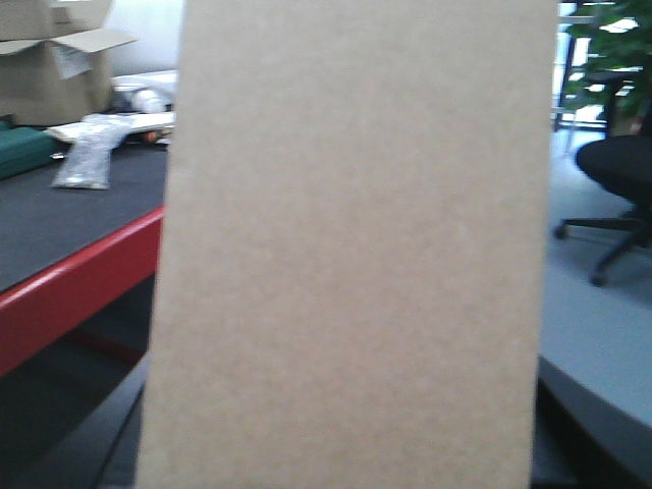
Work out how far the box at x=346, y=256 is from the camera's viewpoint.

0.071 m from the camera.

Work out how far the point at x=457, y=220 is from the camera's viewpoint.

0.071 m from the camera.

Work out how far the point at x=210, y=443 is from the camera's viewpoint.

0.070 m from the camera.

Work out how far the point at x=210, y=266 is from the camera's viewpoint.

0.071 m from the camera.

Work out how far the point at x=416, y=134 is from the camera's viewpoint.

0.072 m from the camera.

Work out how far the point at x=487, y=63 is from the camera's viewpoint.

0.072 m from the camera.

